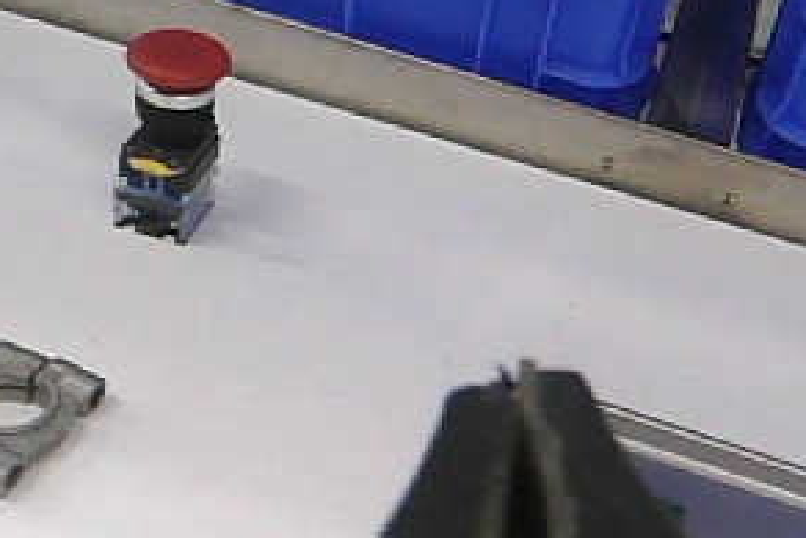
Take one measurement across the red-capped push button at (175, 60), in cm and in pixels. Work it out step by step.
Actual size ≈ 3.7 cm
Opposite edges: (128, 60), (230, 60)
Size in pixels = 230 - 128 = 102 px
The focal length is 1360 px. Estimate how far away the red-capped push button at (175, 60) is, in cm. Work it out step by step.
Distance from the camera = focal length * actual size / size in pixels = 1360 * 3.7 / 102 = 49.3 cm
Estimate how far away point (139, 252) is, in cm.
52.5
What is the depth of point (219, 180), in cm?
57.5
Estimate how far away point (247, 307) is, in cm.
51.0
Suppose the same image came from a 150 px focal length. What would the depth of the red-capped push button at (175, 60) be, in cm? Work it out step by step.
Distance from the camera = focal length * actual size / size in pixels = 150 * 3.7 / 102 = 5.4 cm
